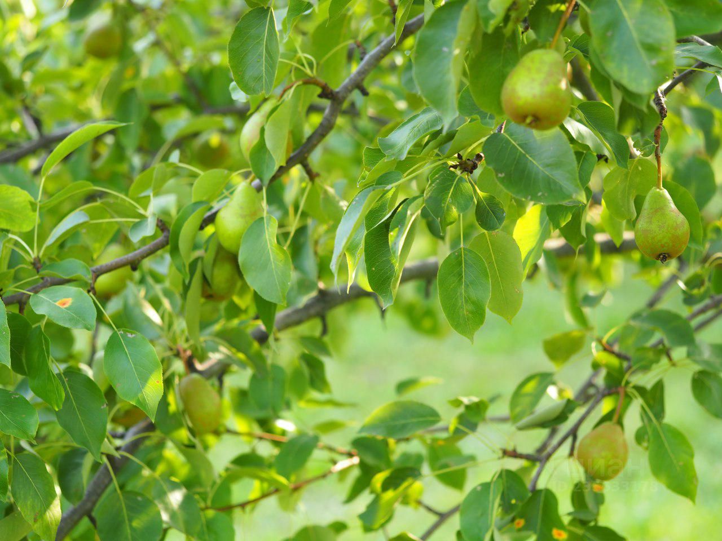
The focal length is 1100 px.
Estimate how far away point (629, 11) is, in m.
0.722
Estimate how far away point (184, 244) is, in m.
1.010
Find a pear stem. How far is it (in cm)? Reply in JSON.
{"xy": [659, 154], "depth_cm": 83.9}
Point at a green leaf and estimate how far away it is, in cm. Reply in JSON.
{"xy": [388, 251], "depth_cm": 86.2}
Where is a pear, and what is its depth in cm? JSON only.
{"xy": [538, 90], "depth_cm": 70.9}
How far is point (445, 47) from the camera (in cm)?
73.7
